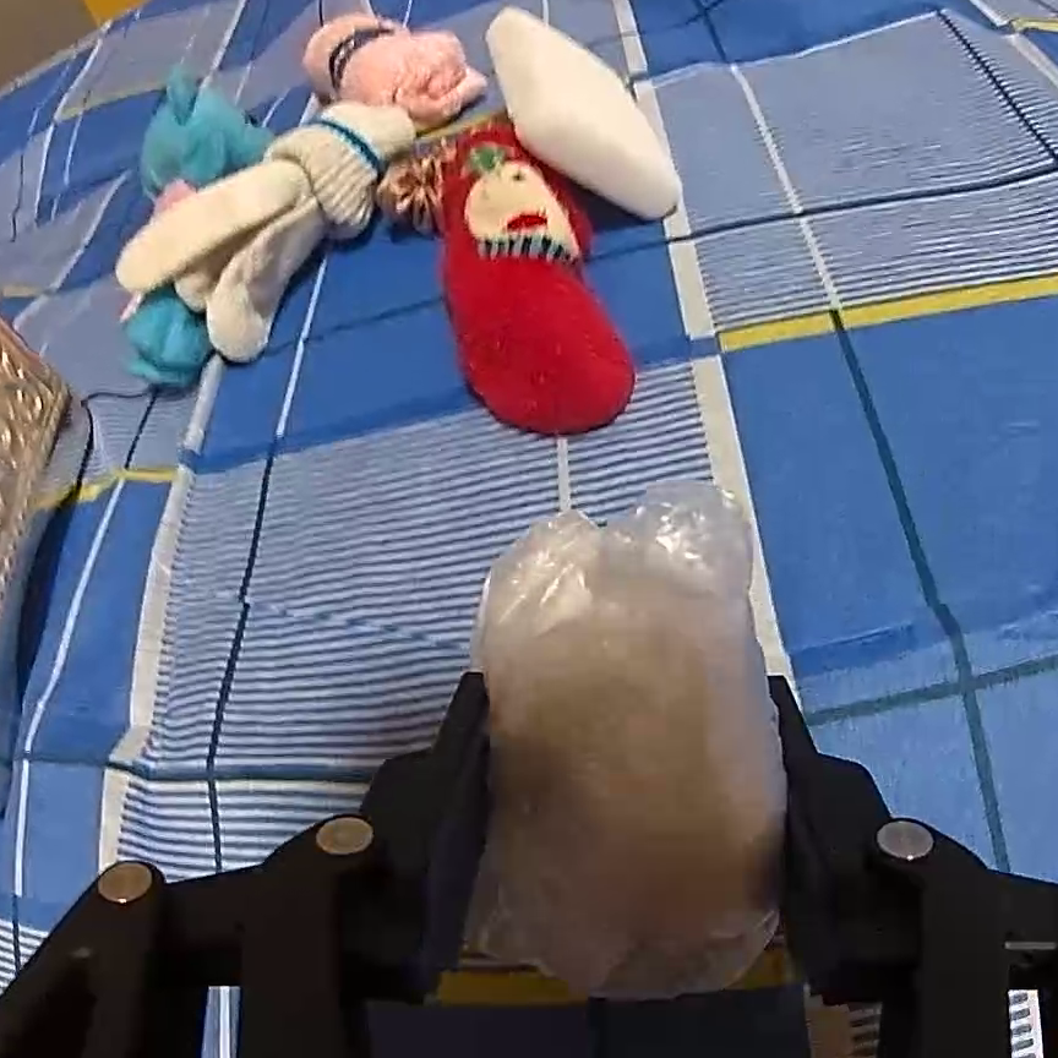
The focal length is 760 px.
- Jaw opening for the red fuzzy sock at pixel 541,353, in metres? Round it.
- I'd say 0.04 m.
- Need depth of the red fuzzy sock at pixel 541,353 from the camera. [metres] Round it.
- I'd estimate 0.19 m.
